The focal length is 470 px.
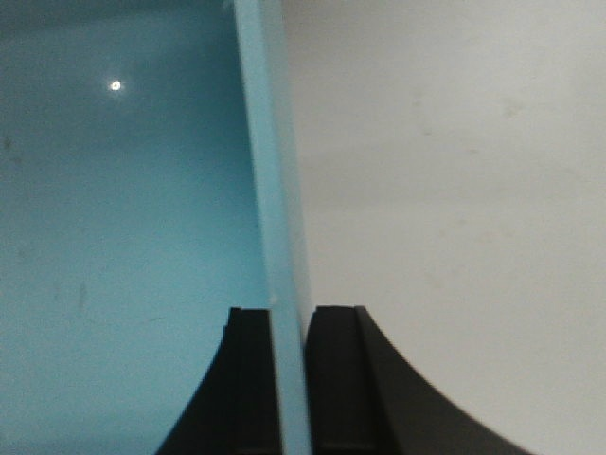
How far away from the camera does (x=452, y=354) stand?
295 mm

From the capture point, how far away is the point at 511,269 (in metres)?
0.288

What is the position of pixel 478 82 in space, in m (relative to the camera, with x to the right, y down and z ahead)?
(0.108, -0.079, 0.289)

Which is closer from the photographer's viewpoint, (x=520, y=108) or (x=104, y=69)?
(x=104, y=69)

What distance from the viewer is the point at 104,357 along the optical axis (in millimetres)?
197

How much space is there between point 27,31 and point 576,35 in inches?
11.43

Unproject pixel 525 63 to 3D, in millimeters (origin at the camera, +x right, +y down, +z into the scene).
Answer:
(135, -90, 285)

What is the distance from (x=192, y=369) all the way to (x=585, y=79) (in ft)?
0.890

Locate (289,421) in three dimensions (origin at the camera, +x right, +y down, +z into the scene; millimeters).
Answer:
(-2, 38, 85)

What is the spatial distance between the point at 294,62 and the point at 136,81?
124 millimetres

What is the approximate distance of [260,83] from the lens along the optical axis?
0.102 metres

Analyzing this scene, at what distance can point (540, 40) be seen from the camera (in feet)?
0.928

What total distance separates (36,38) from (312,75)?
0.154m

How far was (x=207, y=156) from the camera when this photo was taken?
0.653ft

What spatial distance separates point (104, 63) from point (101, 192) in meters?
0.053

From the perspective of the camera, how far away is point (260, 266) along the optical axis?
0.667 feet

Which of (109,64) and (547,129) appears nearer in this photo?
(109,64)

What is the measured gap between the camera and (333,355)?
3.75 inches

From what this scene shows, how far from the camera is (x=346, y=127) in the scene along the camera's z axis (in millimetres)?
296

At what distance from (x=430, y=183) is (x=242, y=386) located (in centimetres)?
23.4

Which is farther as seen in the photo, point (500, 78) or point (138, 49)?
point (500, 78)
